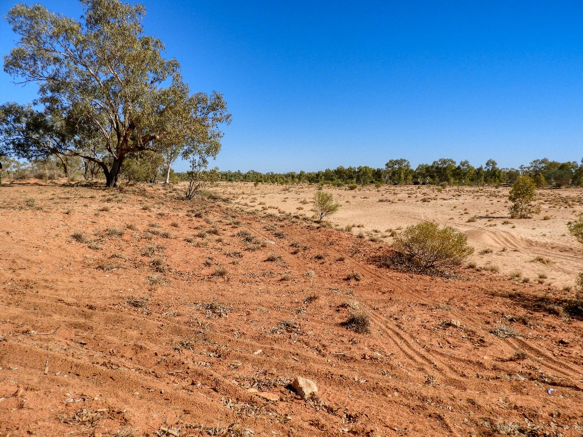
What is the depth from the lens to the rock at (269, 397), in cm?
382.0
